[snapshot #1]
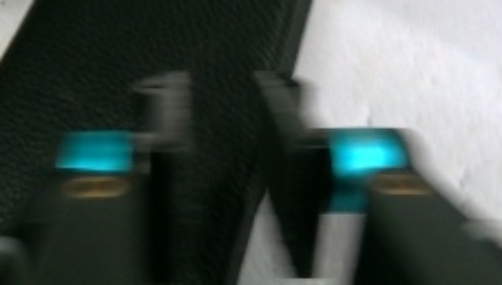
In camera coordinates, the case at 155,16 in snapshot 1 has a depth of 142 millimetres.
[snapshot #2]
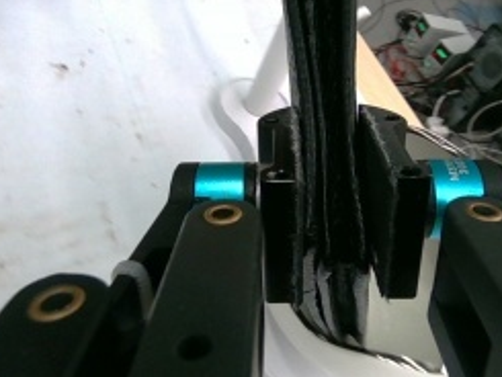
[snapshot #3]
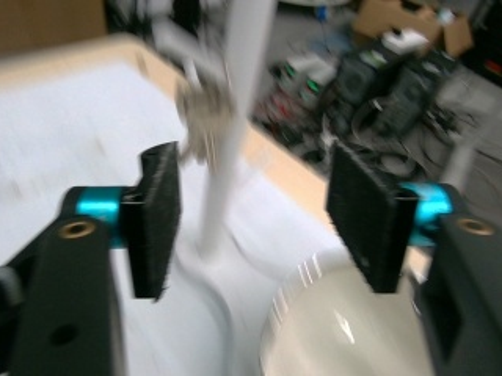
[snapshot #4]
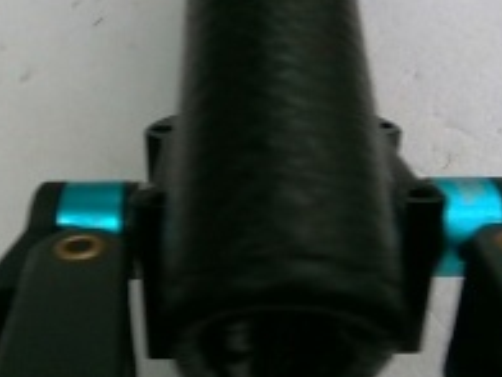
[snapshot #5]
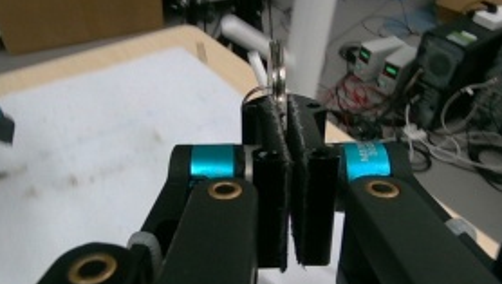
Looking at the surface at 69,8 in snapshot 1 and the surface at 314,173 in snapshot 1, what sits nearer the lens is the surface at 314,173 in snapshot 1.
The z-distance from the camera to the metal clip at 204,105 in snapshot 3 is 180 millimetres.
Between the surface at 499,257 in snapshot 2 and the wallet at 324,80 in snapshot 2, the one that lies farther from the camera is the wallet at 324,80 in snapshot 2.
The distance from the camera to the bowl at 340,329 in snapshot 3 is 247 millimetres.
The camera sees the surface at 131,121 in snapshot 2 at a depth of 312 millimetres.
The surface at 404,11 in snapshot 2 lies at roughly 1938 millimetres from the camera.
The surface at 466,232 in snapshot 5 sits 69 millimetres from the camera.
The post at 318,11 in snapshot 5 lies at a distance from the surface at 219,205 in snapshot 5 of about 147 millimetres.
